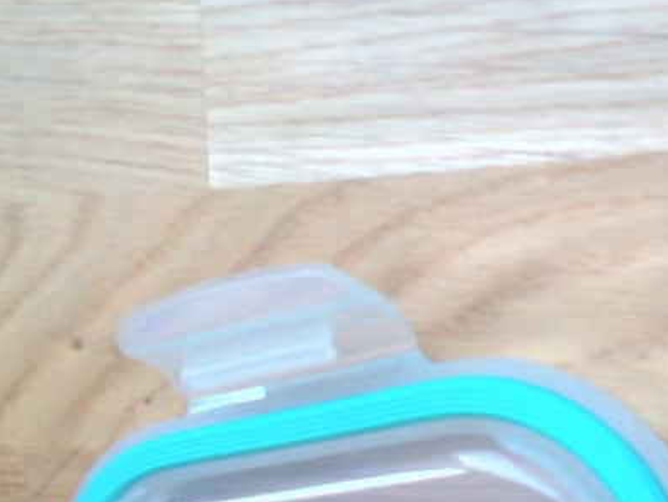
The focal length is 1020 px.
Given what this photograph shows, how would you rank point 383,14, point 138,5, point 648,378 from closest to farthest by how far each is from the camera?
point 648,378
point 383,14
point 138,5

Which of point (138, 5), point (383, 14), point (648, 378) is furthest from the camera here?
point (138, 5)

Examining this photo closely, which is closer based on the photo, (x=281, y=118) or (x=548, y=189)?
(x=548, y=189)

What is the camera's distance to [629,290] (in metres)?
0.15

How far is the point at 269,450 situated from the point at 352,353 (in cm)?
2.5

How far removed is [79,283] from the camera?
20.9 cm

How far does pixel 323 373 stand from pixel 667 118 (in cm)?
7.3

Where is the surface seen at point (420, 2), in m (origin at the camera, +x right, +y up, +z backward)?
(0.015, 0.041, -0.172)

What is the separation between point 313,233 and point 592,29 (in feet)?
0.19

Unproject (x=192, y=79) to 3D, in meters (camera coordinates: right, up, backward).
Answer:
(-0.026, 0.032, -0.195)

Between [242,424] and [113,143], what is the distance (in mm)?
61

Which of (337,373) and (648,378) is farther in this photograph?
(337,373)

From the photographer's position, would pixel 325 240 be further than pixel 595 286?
Yes

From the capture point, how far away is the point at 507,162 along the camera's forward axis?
0.541ft

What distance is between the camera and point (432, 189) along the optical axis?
0.17 m

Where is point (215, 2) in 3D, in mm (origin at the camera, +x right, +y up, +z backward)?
(-22, 45, -192)

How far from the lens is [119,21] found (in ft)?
0.67

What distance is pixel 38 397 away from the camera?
0.705 ft

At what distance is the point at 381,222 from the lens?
17.6cm

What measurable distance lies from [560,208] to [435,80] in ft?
0.10

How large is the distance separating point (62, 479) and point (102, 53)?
0.283ft

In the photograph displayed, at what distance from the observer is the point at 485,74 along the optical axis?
0.547 feet

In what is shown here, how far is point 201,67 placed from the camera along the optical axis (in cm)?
19.4
